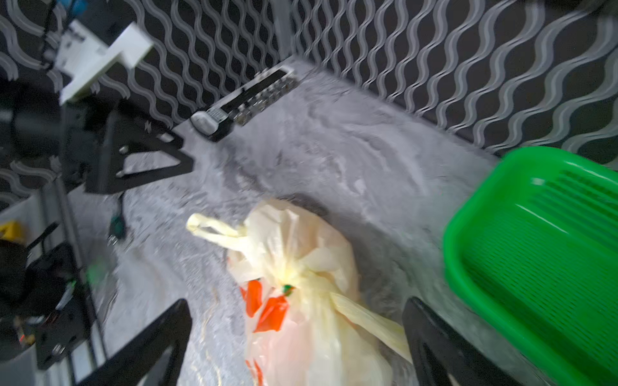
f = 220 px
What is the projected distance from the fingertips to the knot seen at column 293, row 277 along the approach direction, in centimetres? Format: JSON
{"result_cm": 8}

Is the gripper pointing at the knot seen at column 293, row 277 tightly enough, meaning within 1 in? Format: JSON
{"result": false}

